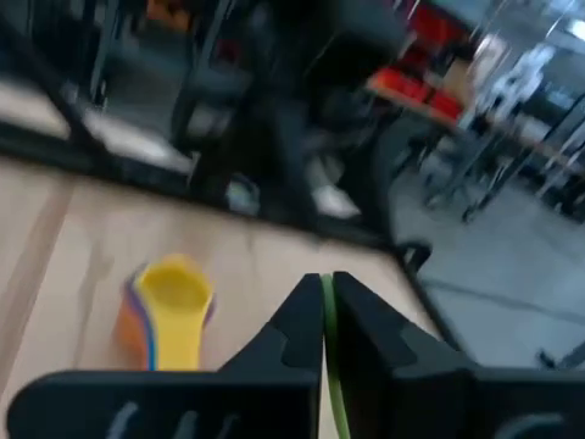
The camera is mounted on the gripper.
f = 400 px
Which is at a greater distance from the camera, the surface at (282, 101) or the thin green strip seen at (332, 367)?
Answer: the surface at (282, 101)
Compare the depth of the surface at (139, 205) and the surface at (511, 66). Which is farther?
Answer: the surface at (511, 66)
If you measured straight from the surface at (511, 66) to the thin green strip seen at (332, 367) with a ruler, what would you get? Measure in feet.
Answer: 12 ft
